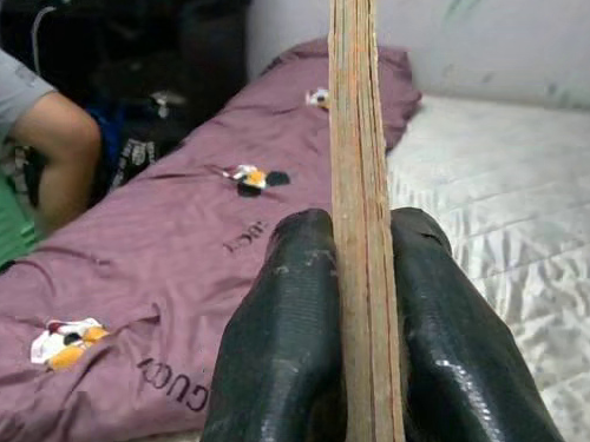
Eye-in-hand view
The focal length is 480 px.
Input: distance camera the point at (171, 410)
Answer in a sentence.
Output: I'd estimate 19.8 inches.
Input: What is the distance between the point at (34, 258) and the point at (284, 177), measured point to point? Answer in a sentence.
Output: The distance is about 18.0 inches.
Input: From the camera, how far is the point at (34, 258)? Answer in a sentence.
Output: The depth is 30.6 inches.
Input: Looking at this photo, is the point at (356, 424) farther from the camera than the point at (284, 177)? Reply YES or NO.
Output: NO
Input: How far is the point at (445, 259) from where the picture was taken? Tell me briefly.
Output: Looks like 2.9 inches.
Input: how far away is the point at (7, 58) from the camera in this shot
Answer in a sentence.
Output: Its depth is about 42.0 inches.
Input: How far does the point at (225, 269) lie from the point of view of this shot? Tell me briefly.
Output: 28.0 inches.
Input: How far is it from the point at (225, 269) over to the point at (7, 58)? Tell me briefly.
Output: Approximately 30.1 inches.
